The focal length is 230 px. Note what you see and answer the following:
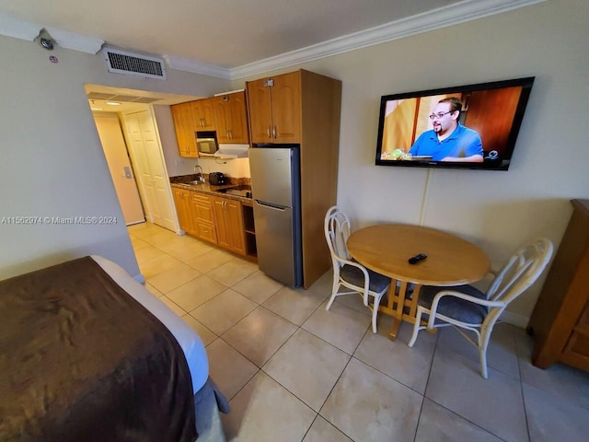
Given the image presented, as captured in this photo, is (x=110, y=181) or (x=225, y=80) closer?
(x=110, y=181)

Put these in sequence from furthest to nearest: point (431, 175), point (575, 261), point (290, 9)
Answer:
point (431, 175)
point (290, 9)
point (575, 261)

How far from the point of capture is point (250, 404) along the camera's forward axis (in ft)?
4.77

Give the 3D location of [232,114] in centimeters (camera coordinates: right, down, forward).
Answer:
(-79, -136, 289)

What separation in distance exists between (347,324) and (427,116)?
1927mm

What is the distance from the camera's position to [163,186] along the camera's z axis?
394cm

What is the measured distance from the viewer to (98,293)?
142 centimetres

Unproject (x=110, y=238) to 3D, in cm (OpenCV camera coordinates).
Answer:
(-198, 18, 244)

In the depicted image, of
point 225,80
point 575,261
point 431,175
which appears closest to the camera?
point 575,261

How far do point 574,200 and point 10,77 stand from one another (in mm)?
4260

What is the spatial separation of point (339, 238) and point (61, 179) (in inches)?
112

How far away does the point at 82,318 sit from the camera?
123 cm

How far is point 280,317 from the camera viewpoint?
216 cm

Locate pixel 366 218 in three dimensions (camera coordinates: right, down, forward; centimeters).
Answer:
(82, -3, 256)

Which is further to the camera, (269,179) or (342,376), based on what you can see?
(269,179)

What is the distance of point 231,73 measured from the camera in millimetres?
3287

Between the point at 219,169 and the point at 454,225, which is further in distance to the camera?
the point at 219,169

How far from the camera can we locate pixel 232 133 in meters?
2.98

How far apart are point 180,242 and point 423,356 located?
364 cm

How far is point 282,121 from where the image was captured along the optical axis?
6.97 feet

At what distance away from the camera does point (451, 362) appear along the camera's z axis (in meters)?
1.68

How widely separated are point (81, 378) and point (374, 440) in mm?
1468

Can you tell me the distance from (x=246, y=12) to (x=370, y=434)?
9.70 ft
